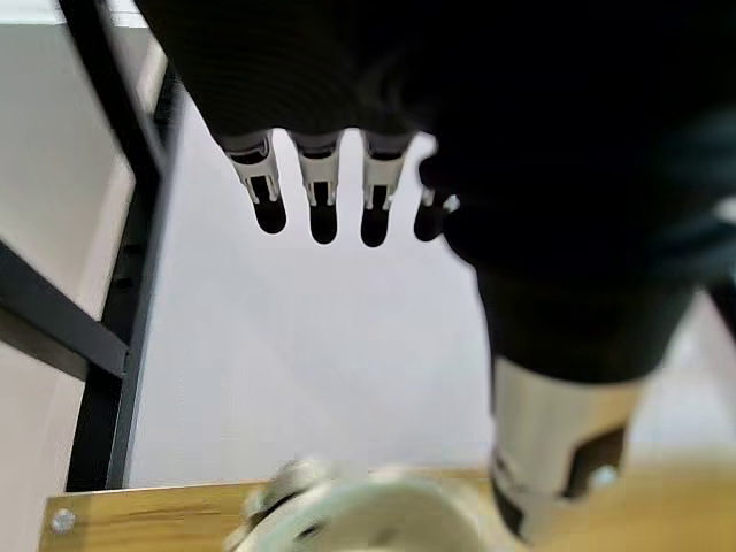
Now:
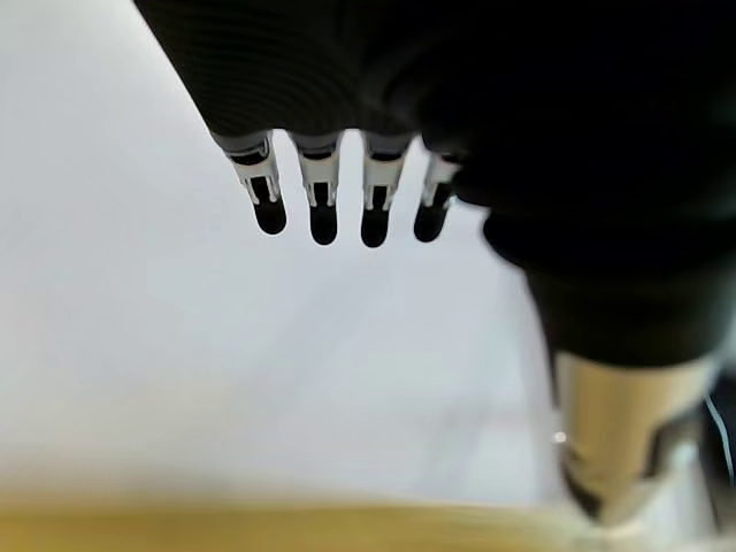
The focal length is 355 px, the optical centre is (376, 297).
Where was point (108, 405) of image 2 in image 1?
[390, 404]
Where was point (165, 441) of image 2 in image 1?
[437, 423]
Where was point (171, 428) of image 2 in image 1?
[437, 413]
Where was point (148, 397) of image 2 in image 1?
[413, 393]
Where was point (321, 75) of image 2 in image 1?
on the gripper
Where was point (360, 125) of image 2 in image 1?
on the gripper
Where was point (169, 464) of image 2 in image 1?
[447, 439]
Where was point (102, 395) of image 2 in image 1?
[384, 397]
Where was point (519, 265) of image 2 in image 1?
on the gripper
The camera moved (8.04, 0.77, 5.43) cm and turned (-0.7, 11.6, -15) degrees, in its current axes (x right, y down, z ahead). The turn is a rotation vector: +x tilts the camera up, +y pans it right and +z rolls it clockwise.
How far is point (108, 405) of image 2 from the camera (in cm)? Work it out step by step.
Same point in image 1: (390, 404)
Lens distortion: small
Corrected for the turn = (390, 404) rotated by (0.7, -11.6, 15) degrees = (290, 392)
Shift in x = 290 - 108 = 182 px
Pixels from centre = 290 - 376 = -86 px
Depth = (focal length * move right - pixels from centre * move ahead) / shift = (355 * 8.04 - (-86) * 5.43) / 182 = (2854.2 - (-466.98)) / 182 = 3321.18 / 182 = 18.2 cm
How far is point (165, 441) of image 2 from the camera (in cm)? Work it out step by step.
Same point in image 1: (437, 423)
Lens distortion: small
Corrected for the turn = (437, 423) rotated by (0.7, -11.6, 15) degrees = (332, 420)
Shift in x = 332 - 165 = 167 px
Pixels from centre = 332 - 376 = -44 px
Depth = (focal length * move right - pixels from centre * move ahead) / shift = (355 * 8.04 - (-44) * 5.43) / 167 = (2854.2 - (-238.92)) / 167 = 3093.12 / 167 = 18.5 cm
